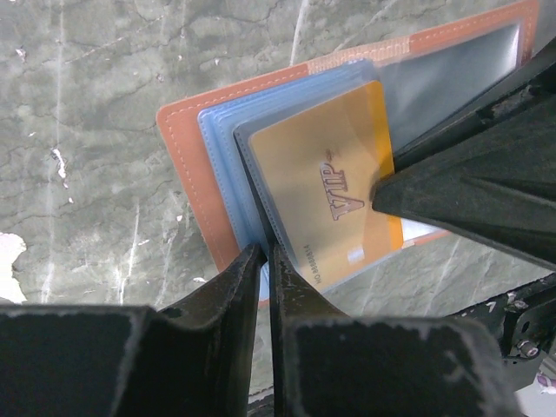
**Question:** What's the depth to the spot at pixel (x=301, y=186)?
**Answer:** 137mm

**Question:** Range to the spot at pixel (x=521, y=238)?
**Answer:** 114mm

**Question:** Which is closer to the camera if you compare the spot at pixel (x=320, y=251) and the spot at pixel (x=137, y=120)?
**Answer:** the spot at pixel (x=137, y=120)

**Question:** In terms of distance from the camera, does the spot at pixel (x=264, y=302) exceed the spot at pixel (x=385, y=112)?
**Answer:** yes

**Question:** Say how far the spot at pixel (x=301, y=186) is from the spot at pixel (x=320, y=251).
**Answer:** 34mm

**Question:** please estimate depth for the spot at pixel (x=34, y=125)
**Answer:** 113mm

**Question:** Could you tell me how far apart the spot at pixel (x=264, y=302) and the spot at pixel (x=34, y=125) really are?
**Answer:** 122mm

